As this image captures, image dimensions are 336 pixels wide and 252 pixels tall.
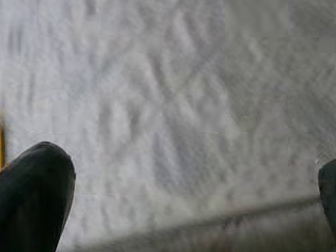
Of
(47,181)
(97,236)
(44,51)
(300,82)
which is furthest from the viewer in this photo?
(44,51)

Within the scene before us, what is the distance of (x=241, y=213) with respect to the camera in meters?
0.34

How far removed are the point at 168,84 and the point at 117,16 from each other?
0.18 m

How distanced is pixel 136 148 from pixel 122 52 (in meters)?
0.17

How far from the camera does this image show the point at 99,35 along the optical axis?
54.4 cm

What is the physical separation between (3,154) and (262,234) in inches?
10.45

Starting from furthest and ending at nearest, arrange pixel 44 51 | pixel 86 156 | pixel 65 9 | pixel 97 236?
pixel 65 9 → pixel 44 51 → pixel 86 156 → pixel 97 236

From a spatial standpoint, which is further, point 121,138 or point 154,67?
point 154,67

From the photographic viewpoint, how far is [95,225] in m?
0.34

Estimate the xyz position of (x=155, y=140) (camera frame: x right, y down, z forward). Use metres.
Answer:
(-0.012, 0.015, 0.400)

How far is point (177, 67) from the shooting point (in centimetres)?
48.1

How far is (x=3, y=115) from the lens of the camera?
1.454 feet

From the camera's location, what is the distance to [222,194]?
35.0 cm

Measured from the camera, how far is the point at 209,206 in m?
0.34

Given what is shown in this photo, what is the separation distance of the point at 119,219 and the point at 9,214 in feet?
0.92

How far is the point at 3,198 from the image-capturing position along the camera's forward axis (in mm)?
69

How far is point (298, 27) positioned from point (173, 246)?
1.134 ft

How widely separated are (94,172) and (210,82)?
172mm

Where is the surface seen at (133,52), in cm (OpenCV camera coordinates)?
(-4.3, -9.2, 50.8)

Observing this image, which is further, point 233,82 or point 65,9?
point 65,9

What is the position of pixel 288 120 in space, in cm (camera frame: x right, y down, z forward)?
(12.3, -0.5, 40.7)

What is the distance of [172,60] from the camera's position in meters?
0.49
